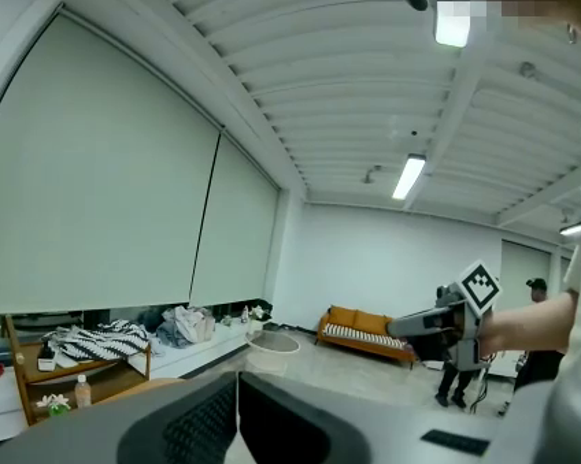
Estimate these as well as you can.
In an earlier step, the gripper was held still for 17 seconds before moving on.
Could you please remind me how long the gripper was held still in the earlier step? The gripper was held still for 17 seconds.
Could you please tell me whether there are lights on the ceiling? Yes, there are.
How far off is the spot at (221, 351) from whoever took this picture? About 195 centimetres.
For my depth test, please say which of the spot at (111, 240) and the orange sofa located at (367, 330) is the farther object. The orange sofa located at (367, 330).
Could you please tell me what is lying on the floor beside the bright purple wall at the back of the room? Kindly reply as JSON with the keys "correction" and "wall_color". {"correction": "The wall at the back of the room is not purple; it is white.", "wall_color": "white"}
I need to know which is nearer the camera, the spot at (418, 259) or the spot at (213, 233). The spot at (213, 233).
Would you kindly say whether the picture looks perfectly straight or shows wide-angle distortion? It shows wide-angle distortion.
